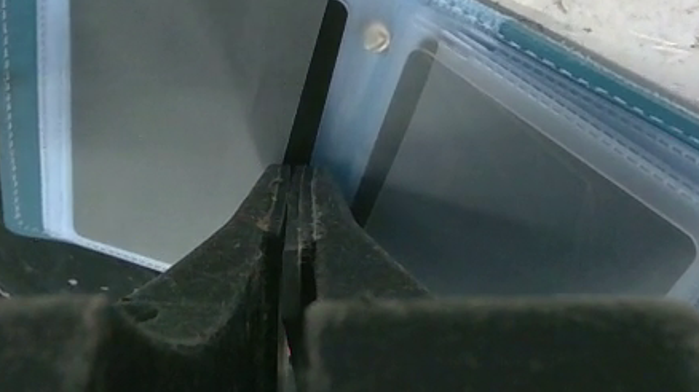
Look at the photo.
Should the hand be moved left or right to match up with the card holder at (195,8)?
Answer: Left!
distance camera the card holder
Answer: About 138 mm.
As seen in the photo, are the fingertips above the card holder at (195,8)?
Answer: No.
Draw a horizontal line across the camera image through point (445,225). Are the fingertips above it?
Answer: Yes.
